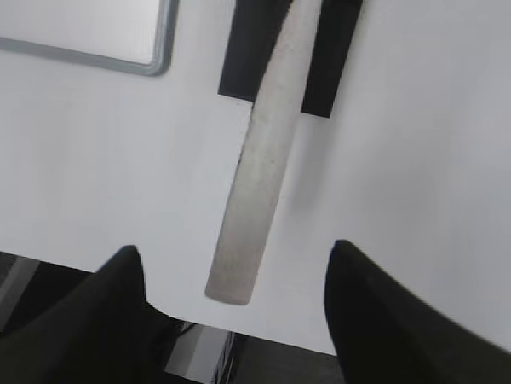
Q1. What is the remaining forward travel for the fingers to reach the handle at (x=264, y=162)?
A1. about 4.3 cm

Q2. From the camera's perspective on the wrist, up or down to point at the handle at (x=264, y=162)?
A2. up

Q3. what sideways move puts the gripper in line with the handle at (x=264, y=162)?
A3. right: 1.1 cm

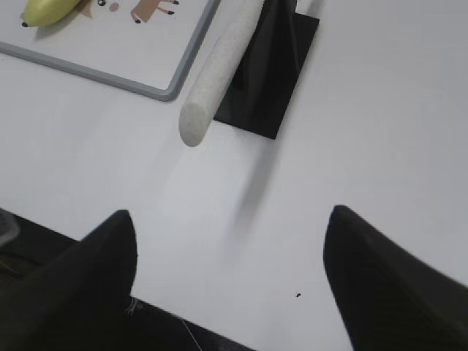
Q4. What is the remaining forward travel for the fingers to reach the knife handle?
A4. about 12.4 cm

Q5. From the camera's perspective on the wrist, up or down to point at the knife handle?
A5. up

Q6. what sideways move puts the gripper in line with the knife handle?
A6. left: 0.5 cm

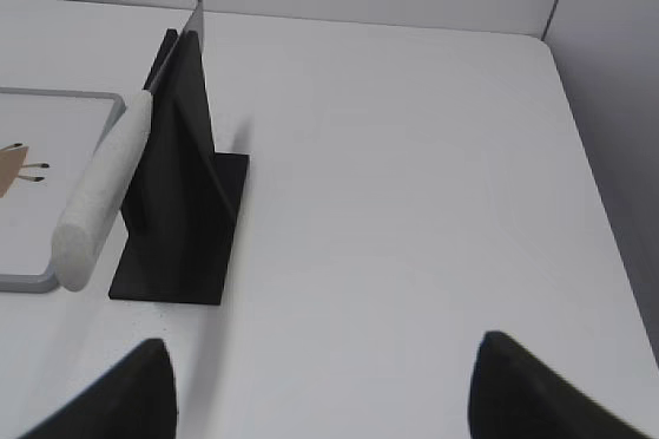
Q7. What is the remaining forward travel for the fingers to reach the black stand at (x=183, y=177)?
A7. about 28.8 cm

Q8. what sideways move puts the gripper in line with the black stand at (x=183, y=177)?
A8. left: 9.3 cm

